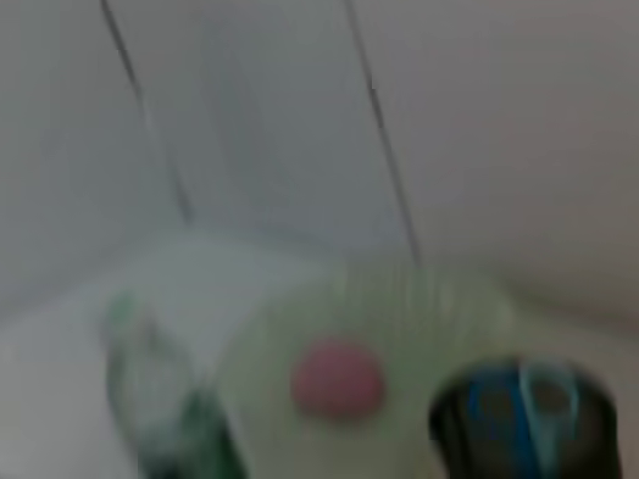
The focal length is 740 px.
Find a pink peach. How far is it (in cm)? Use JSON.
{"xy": [337, 378], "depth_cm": 50.3}
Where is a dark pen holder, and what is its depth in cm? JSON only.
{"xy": [472, 452], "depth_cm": 33.2}
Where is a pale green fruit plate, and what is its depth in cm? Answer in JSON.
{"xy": [439, 304], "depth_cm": 57.4}
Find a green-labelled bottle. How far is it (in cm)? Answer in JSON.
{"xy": [162, 405], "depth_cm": 39.8}
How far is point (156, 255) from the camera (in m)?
0.88
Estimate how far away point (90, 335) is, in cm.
72.8
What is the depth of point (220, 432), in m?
0.42
